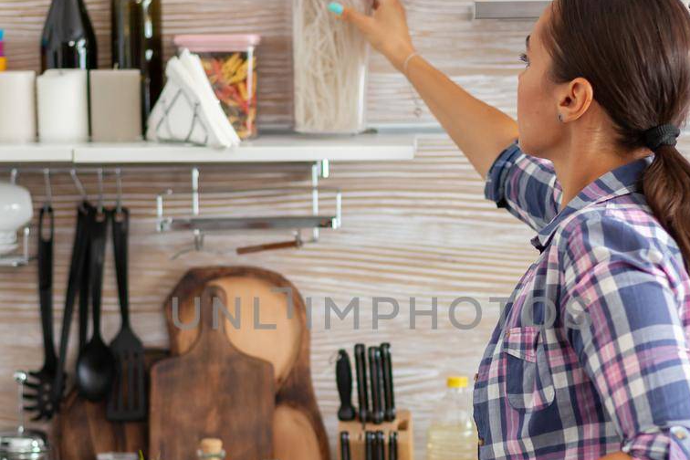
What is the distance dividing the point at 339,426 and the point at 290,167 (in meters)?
0.44

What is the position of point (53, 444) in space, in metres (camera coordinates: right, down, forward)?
(-0.49, 0.36, 2.25)

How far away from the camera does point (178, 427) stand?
222cm

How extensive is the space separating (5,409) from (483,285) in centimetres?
84

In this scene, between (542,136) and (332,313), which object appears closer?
(542,136)

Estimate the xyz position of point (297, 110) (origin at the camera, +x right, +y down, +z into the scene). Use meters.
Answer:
(-0.07, -0.19, 2.14)

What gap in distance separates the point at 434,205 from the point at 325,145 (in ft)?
1.00

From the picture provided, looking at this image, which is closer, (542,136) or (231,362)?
(542,136)

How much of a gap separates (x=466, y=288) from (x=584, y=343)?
3.14 ft

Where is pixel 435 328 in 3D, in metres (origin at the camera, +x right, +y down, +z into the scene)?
(0.16, 0.17, 2.28)

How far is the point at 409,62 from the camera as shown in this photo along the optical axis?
207cm

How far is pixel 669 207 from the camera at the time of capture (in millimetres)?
1379

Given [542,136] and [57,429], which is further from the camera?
[57,429]

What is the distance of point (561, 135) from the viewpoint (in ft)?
4.93

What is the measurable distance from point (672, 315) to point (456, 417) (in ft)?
3.17

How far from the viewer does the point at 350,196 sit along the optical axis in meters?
2.28

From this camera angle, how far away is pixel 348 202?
228 centimetres

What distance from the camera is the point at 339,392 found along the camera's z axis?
220 cm

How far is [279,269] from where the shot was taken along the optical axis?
7.50 feet

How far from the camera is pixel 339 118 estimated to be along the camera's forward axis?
2120 mm

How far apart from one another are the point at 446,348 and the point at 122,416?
560 mm
